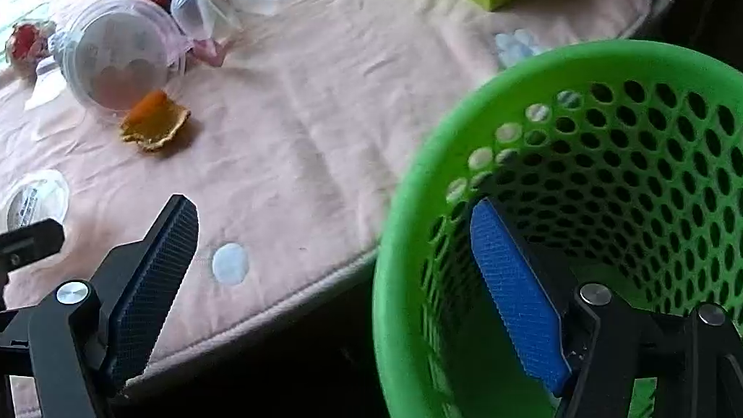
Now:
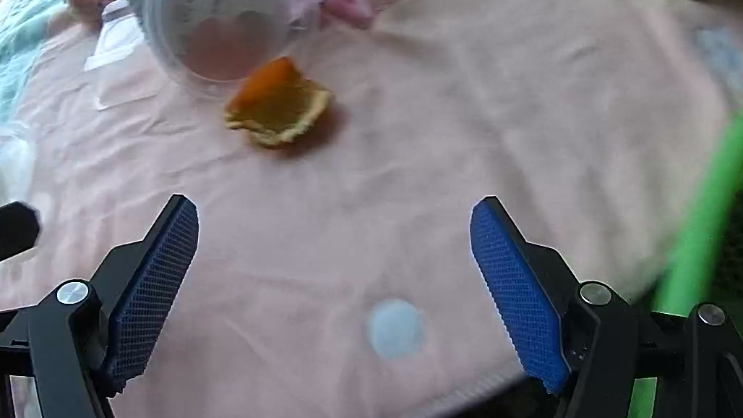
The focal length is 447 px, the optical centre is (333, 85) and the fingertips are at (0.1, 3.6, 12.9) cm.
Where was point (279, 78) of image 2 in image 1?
[156, 104]
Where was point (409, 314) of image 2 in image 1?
[239, 253]
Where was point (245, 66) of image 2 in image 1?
[136, 99]
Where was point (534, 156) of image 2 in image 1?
[331, 141]
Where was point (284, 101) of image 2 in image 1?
[159, 119]
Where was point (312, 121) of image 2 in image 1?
[176, 130]
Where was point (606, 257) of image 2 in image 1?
[380, 206]
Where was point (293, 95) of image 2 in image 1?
[166, 115]
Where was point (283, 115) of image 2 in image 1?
[159, 129]
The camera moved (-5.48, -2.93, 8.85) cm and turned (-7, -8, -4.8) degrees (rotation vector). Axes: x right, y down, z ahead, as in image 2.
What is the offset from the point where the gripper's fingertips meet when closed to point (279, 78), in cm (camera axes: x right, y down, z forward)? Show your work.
Match in image 1: (156, 104)
Lens distortion: too large to triangulate
Depth: about 21.6 cm
Right of the camera = (x - centre x) * depth / focal length = (279 - 333) * 21.6 / 447 = -2.6 cm
Down from the camera = (y - centre y) * depth / focal length = (78 - 85) * 21.6 / 447 = -0.3 cm
From the fingertips = (right, down, depth) - fingertips = (-2.6, -0.3, 21.6) - (0.1, 3.6, 12.9) = (-2.7, -3.9, 8.7) cm
If I closed now, would that point be between the fingertips? no
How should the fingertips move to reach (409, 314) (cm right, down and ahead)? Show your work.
Match in image 1: (239, 253)
Lens distortion: too large to triangulate
Depth: about 15.4 cm
Right of the camera: about 2.9 cm
Down from the camera: about 8.8 cm
From the fingertips = (right, down, depth) - fingertips = (2.9, 8.8, 15.4) - (0.1, 3.6, 12.9) = (2.8, 5.2, 2.5) cm
If I closed now, would that point be between the fingertips? no
